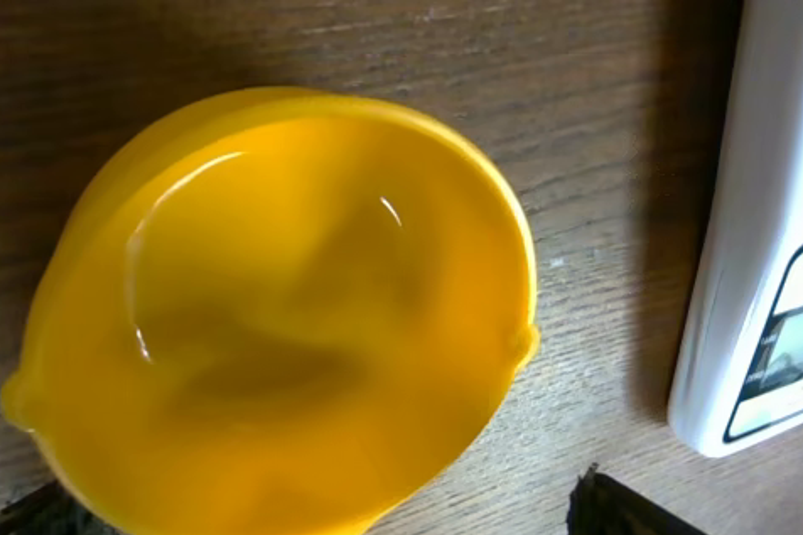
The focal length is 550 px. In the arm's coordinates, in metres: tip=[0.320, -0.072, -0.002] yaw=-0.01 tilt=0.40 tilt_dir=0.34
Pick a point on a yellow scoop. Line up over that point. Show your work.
Yellow scoop: at (282, 338)
Spot straight below the gripper: (347, 498)
Error right in the picture: about -0.007 m
Error up in the picture: about 0.026 m
Picture right, in the arm's axes = (cos(yaw), sin(yaw)) = (cos(-0.01), sin(-0.01)) = (1.000, -0.010)
Picture up, in the arm's axes = (-sin(yaw), cos(yaw)) = (0.010, 1.000)
Move = error right * picture right + error up * picture up = -0.007 * (1.000, -0.010) + 0.026 * (0.010, 1.000) = (-0.007, 0.026) m
Goal = tip + move = (0.320, -0.072) + (-0.007, 0.026) = (0.313, -0.046) m
Length of the move = sqrt((-0.007)^2 + 0.026^2) = 0.027 m
Lined up before the move (within 0.02 m)? 0.027 >= 0.02, so no
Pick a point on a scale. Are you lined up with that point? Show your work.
Scale: at (785, 348)
Spot straight below the gripper: (347, 498)
Error right in the picture: about 0.112 m
Error up in the picture: about 0.012 m
Picture right, in the arm's axes = (cos(yaw), sin(yaw)) = (cos(-0.01), sin(-0.01)) = (1.000, -0.010)
Picture up, in the arm's axes = (-sin(yaw), cos(yaw)) = (0.010, 1.000)
Move = error right * picture right + error up * picture up = 0.112 * (1.000, -0.010) + 0.012 * (0.010, 1.000) = (0.112, 0.011) m
Goal = tip + move = (0.320, -0.072) + (0.112, 0.011) = (0.432, -0.061) m
Length of the move = sqrt(0.112^2 + 0.011^2) = 0.113 m
Lined up (within 0.02 m)? 0.113 >= 0.02, so no
